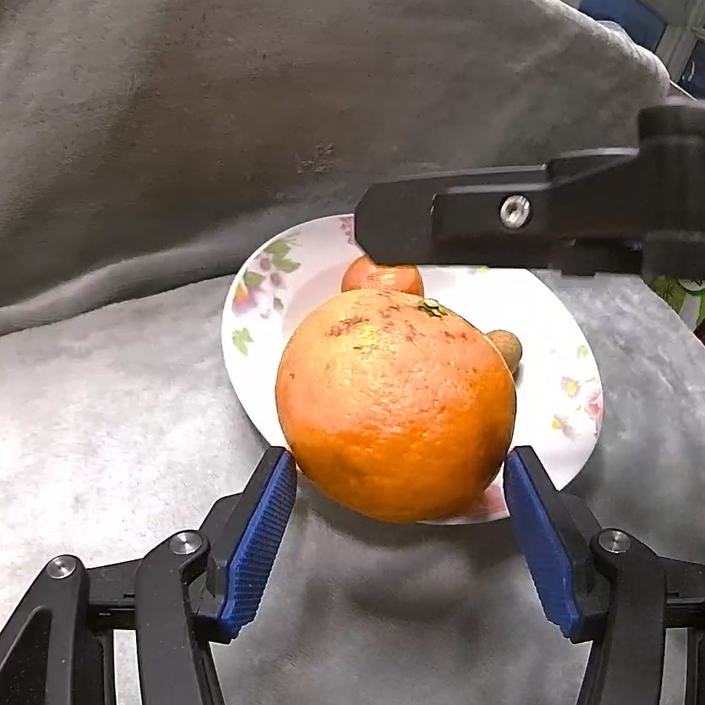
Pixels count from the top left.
### Hey, how would you shift the large orange seen at (394, 399) so it ends up where the plate seen at (301, 264) is? Use the camera's left/right, up/down and forward/back. [cm] Count right and up and forward as positive. Answer in JSON.
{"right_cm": -4.8, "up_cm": 5.0, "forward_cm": 11.8}

### Considering only width, is the large orange seen at (394, 399) too wide to pass between fingers opened to 9 cm? Answer in JSON.
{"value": false}

